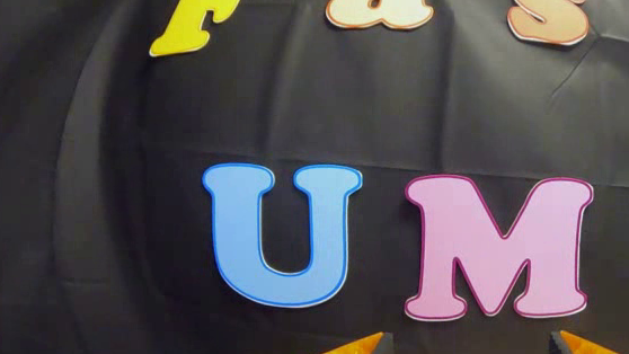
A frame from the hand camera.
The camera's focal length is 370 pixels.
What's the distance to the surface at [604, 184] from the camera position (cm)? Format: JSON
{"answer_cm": 51.6}

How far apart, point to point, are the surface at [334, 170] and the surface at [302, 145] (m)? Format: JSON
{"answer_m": 0.087}

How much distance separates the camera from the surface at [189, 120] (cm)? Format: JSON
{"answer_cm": 79.3}

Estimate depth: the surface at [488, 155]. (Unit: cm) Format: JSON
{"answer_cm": 60.5}

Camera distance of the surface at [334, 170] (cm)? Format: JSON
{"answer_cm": 67.7}

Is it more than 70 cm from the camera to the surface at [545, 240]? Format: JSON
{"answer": false}

